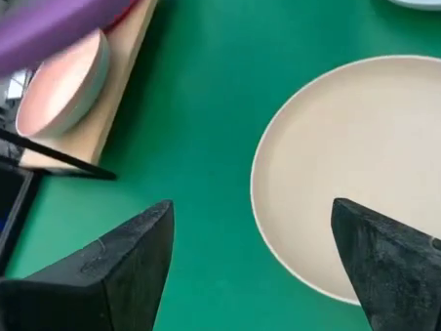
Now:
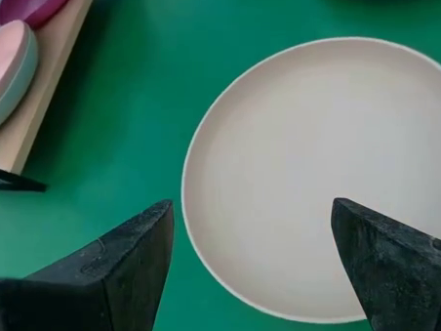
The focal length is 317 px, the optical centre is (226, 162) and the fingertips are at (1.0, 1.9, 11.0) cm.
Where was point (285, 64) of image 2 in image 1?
[345, 78]
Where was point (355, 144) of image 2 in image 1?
[412, 151]
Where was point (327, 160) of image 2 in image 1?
[384, 164]
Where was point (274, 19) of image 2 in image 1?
[331, 28]
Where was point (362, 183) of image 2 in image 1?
[418, 186]
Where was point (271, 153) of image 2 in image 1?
[331, 156]
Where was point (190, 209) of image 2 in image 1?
[258, 202]
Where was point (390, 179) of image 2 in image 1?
out of view
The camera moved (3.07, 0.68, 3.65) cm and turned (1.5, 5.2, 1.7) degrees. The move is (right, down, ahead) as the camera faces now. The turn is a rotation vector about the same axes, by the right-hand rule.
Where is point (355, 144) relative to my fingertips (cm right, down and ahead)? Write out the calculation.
In image 1: (412, 151)
Lens distortion: small
Corrected for the turn = (412, 151) rotated by (-1.5, -5.2, -1.7) degrees = (375, 155)
Disparity in x = 375 - 355 = 20 px
Pixels from centre = 375 - 226 = 149 px
Depth = (focal length × move right - pixels from centre × move ahead) / disparity = (317 × 3.07 - 149 × 3.65) / 20 = (973.19 - 543.85) / 20 = 429.34 / 20 = 21.5 cm
Right of the camera = (x - centre x) × depth / focal length = (355 - 226) × 21.5 / 317 = 8.7 cm
Down from the camera = (y - centre y) × depth / focal length = (144 - 162) × 21.5 / 317 = -1.2 cm
Offset = (right, down, depth) - fingertips = (8.7, -1.2, 21.5) - (1.0, 1.9, 11.0) = (7.7, -3.1, 10.5) cm
Between the fingers? no
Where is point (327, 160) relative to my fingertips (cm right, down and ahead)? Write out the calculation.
In image 1: (384, 164)
Lens distortion: small
Corrected for the turn = (384, 164) rotated by (-1.5, -5.2, -1.7) degrees = (350, 168)
Disparity in x = 350 - 327 = 23 px
Pixels from centre = 350 - 226 = 124 px
Depth = (focal length × move right - pixels from centre × move ahead) / disparity = (317 × 3.07 - 124 × 3.65) / 23 = (973.19 - 452.6) / 23 = 520.59 / 23 = 22.6 cm
Right of the camera = (x - centre x) × depth / focal length = (327 - 226) × 22.6 / 317 = 7.2 cm
Down from the camera = (y - centre y) × depth / focal length = (160 - 162) × 22.6 / 317 = -0.1 cm
Offset = (right, down, depth) - fingertips = (7.2, -0.1, 22.6) - (1.0, 1.9, 11.0) = (6.2, -2.0, 11.6) cm
Between the fingers? no
